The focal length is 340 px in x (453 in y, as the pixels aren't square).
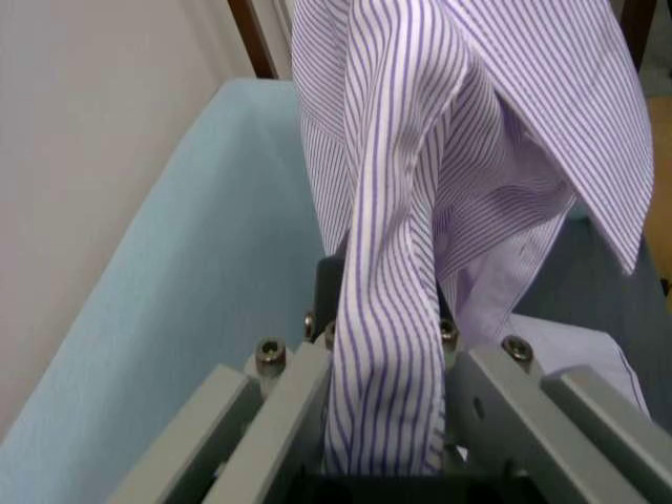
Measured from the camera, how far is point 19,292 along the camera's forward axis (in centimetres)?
39.0

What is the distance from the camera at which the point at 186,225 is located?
0.490m

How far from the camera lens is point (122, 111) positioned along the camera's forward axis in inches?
21.05

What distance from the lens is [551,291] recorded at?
1.624ft

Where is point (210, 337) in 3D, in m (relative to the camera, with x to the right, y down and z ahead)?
(-0.180, 0.092, 0.499)

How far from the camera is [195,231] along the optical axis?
497 mm

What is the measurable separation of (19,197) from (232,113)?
1.033 ft

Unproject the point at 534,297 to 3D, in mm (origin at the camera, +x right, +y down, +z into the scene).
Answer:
(299, 48, 502)

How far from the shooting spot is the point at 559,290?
0.490 metres

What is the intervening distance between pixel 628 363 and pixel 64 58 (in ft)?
2.574

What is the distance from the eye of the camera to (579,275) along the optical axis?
487 mm

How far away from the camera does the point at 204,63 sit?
72.3 centimetres

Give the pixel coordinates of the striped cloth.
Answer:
(389, 315)

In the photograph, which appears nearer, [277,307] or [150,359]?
[150,359]

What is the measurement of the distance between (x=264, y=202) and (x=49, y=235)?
1.023 feet

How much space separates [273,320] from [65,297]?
31.7 centimetres
